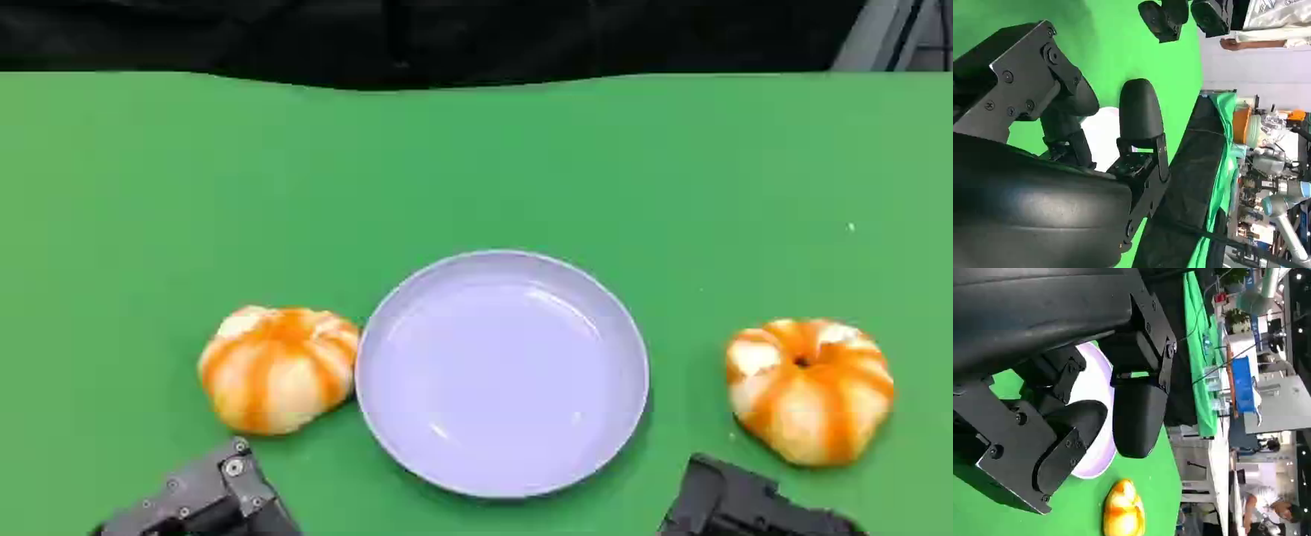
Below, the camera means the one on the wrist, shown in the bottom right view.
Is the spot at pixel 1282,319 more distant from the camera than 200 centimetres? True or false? true
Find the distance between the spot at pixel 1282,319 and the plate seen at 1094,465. 475.8 centimetres
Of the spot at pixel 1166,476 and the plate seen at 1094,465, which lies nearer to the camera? the plate seen at 1094,465
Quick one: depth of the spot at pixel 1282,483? 347.2 centimetres
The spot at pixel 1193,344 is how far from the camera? 94.6 centimetres
